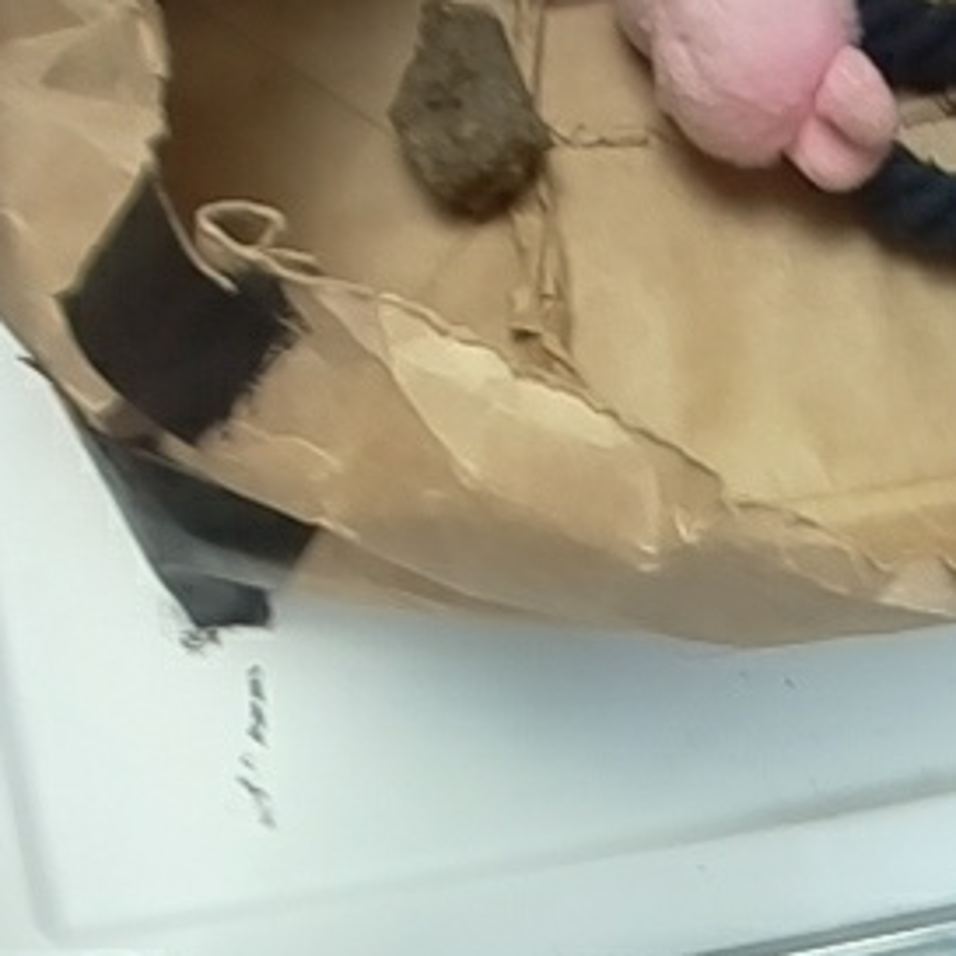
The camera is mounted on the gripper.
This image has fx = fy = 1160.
**If a box is put right beside the rock on its right-hand side in the picture, is it horizontally closer to the pink plush toy than the rock is?**
yes

**Does the rock sit sideways between the pink plush toy and the image's left edge?**
yes

